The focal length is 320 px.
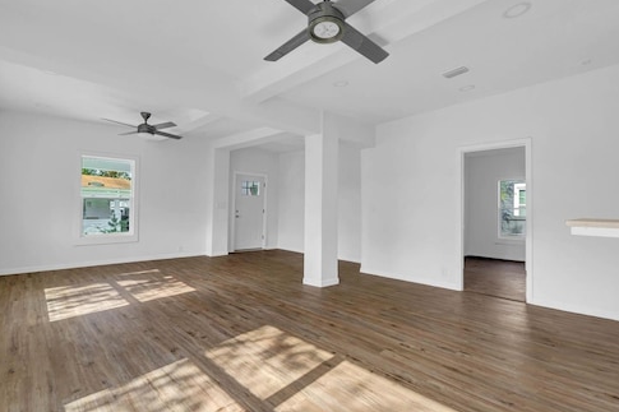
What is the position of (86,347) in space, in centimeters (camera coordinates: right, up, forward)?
(-188, -120, 258)

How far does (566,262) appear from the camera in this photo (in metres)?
3.80

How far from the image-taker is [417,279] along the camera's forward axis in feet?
16.7

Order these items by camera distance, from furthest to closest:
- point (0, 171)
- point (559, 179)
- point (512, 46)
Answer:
point (0, 171) > point (559, 179) > point (512, 46)

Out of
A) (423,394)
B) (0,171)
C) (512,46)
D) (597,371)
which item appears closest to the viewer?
(423,394)

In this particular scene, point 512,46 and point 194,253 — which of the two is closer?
point 512,46

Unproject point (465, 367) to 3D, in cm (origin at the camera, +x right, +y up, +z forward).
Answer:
(118, -123, 239)

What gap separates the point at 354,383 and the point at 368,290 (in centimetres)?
256

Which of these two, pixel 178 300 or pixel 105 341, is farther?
pixel 178 300

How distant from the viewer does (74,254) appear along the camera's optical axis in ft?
18.8

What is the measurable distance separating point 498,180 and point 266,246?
6.28 meters

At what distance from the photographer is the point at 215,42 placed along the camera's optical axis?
2.98 meters

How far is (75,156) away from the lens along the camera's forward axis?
5.75 m

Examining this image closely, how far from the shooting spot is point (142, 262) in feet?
20.9

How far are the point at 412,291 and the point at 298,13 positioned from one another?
12.4 feet

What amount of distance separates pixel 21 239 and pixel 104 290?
225 centimetres

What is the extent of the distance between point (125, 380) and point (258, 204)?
6734 millimetres

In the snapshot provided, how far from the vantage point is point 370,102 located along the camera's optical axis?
4544mm

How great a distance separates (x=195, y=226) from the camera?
735 centimetres

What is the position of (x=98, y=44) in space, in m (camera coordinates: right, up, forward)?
(-1.92, 1.47, 2.89)

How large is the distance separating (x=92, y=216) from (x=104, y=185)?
637mm

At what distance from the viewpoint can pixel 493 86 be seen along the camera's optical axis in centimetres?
402

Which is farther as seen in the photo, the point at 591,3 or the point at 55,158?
the point at 55,158
